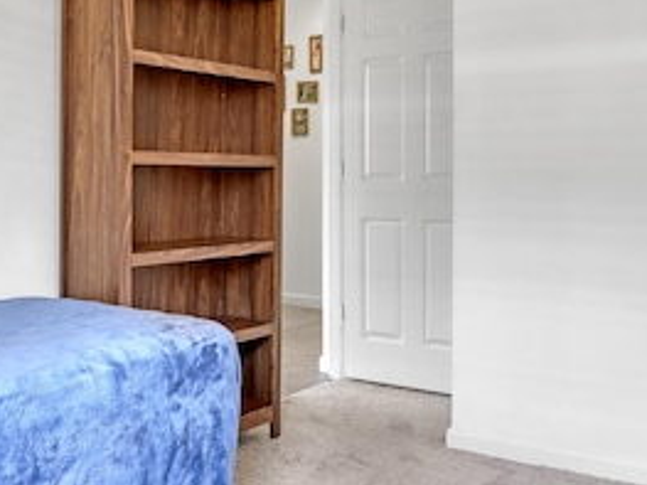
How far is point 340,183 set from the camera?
4.12 m

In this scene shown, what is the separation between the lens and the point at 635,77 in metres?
2.60

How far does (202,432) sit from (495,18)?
1769 mm

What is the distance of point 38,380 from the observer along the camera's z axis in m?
1.85

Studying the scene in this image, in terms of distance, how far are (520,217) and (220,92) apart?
1296 mm

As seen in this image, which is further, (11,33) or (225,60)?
(225,60)

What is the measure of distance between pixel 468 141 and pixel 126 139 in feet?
4.05

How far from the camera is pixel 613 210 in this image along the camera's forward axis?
2.70 metres

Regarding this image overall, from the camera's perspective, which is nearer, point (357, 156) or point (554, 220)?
point (554, 220)

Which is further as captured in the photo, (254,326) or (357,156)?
(357,156)

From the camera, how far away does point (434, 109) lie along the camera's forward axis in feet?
12.3

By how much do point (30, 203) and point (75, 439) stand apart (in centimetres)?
117

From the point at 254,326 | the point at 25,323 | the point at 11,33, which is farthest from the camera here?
the point at 254,326

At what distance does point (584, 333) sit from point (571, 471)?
48cm

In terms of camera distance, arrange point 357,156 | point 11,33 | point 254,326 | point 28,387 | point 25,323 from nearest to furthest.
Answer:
point 28,387
point 25,323
point 11,33
point 254,326
point 357,156

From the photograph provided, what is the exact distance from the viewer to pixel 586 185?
2752 millimetres

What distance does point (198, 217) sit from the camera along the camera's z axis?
3.30 m

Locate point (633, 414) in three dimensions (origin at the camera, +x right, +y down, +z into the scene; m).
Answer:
(1.05, 0.58, 2.72)

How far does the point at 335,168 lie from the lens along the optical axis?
4.13m

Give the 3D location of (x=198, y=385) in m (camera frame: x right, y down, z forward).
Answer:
(-0.31, 0.35, 2.16)

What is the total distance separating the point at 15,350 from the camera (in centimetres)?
197

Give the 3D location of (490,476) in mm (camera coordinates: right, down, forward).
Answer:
(584, 793, 2847)

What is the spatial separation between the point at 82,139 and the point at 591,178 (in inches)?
68.4
